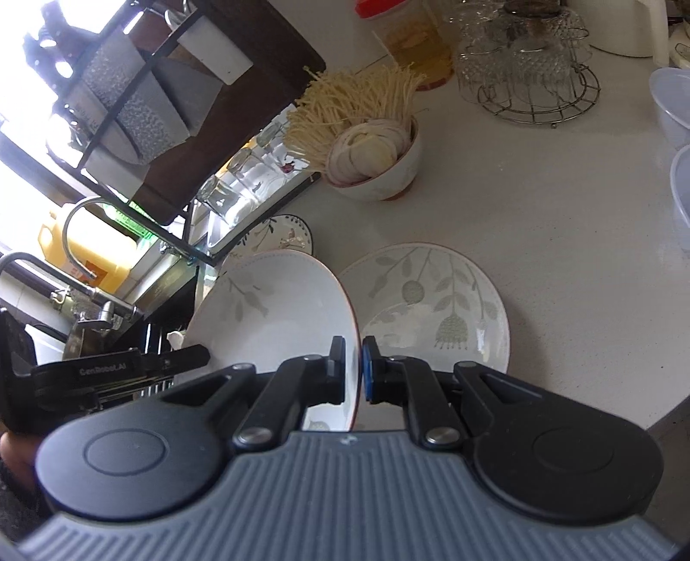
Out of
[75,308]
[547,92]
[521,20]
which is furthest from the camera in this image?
[75,308]

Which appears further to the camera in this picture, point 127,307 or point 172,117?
point 127,307

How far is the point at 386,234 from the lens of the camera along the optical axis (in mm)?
336

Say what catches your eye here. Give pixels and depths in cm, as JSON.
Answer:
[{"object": "white plate", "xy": [276, 311], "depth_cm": 20.2}, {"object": "leaf-patterned plate", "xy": [436, 298], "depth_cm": 25.9}, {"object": "countertop", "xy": [561, 242], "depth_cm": 22.5}]

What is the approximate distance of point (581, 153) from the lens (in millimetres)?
242

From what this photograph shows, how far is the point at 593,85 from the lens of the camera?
0.839 ft

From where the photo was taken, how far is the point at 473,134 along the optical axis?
33.2 centimetres

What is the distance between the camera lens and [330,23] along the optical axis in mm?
397

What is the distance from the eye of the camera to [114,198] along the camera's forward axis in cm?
36.8

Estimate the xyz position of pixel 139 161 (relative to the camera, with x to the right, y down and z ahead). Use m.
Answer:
(-0.289, -0.145, 0.355)

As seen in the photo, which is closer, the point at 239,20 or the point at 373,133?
the point at 373,133

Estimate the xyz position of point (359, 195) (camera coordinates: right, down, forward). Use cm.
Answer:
(1.0, -7.2, 31.7)

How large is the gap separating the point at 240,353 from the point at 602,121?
415 mm

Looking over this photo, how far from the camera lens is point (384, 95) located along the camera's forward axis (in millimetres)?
299

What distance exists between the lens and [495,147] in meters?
0.305

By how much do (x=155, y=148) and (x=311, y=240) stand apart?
25.2 centimetres

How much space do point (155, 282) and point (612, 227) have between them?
2.741 feet

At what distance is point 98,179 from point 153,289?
0.380 metres
